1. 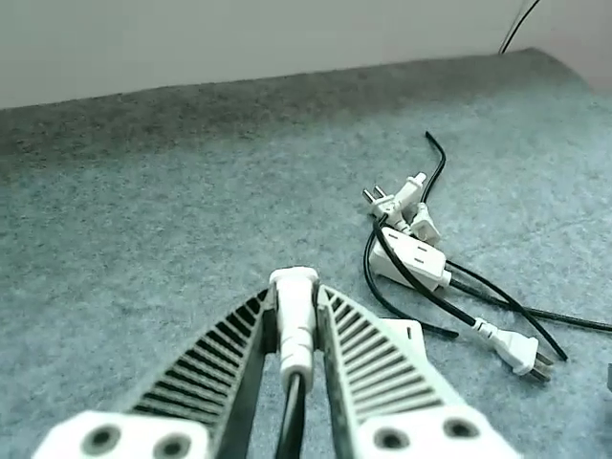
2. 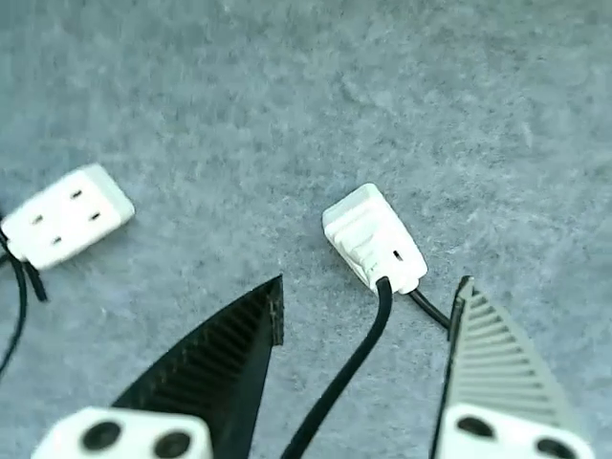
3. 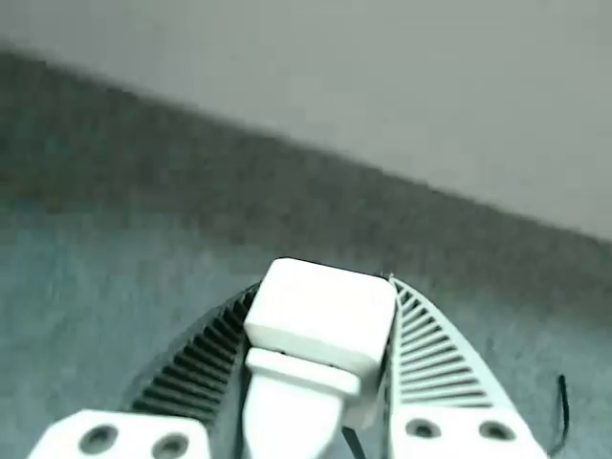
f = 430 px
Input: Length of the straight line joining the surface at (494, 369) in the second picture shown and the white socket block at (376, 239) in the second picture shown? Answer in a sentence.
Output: The distance from the surface at (494, 369) in the second picture shown to the white socket block at (376, 239) in the second picture shown is 10.4 cm.
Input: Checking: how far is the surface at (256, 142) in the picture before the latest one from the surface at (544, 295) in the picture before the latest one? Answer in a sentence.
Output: The straight-line distance between the surface at (256, 142) in the picture before the latest one and the surface at (544, 295) in the picture before the latest one is 16.6 cm.
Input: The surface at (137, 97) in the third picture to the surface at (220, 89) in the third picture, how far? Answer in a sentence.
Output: The straight-line distance between the surface at (137, 97) in the third picture and the surface at (220, 89) in the third picture is 6.8 cm.
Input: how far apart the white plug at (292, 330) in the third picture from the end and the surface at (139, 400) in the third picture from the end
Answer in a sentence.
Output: From the white plug at (292, 330) in the third picture from the end to the surface at (139, 400) in the third picture from the end it is 4.5 cm.
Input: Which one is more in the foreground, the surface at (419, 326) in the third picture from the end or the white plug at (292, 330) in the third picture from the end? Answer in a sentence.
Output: Between the surface at (419, 326) in the third picture from the end and the white plug at (292, 330) in the third picture from the end, the lens is nearest to the white plug at (292, 330) in the third picture from the end.
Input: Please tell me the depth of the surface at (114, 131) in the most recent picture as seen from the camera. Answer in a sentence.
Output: In camera coordinates, the surface at (114, 131) in the most recent picture has a depth of 29.0 cm.
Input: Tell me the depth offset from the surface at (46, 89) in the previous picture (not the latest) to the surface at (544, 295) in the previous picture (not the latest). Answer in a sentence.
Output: Relative to the camera, the surface at (544, 295) in the previous picture (not the latest) is deeper than the surface at (46, 89) in the previous picture (not the latest) by 3.5 cm.
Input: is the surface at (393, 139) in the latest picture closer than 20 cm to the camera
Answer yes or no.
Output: No
